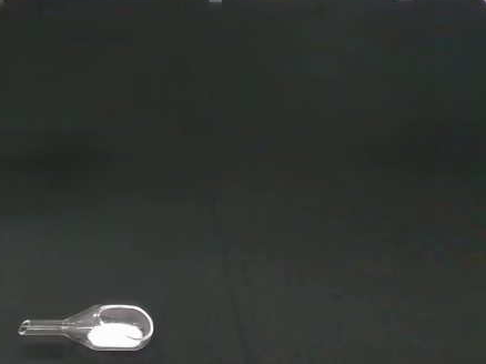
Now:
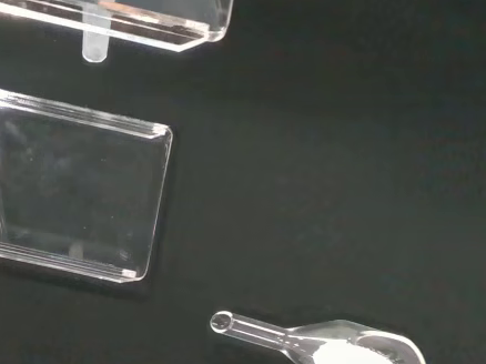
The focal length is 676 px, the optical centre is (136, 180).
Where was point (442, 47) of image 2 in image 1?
[147, 156]
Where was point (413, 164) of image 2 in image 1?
[137, 221]
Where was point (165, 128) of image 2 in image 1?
out of view
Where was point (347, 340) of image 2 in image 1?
[100, 315]
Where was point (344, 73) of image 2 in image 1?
[89, 182]
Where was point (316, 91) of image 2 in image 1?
[73, 195]
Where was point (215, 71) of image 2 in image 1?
[7, 198]
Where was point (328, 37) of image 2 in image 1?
[77, 165]
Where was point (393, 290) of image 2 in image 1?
[132, 289]
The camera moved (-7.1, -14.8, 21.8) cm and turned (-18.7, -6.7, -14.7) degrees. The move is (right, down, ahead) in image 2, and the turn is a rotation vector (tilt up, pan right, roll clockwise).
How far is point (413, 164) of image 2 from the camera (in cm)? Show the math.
In image 1: (137, 221)
Lens distortion: small
Without the rotation = (137, 221) rotated by (18.7, 6.7, 14.7) degrees = (236, 7)
Disparity in x = 236 - 413 = -177 px
Pixels from centre = 236 - 136 = 100 px
Depth = (focal length * move right - pixels from centre * move ahead) / disparity = (676 * (-7.1) - 100 * 21.8) / (-177) = (-4799.6 - 2180) / (-177) = -6979.6 / (-177) = 39.4 cm
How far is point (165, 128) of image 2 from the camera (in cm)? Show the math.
In image 1: out of view, so can't triangulate
Depth by eye ~ 39.3 cm
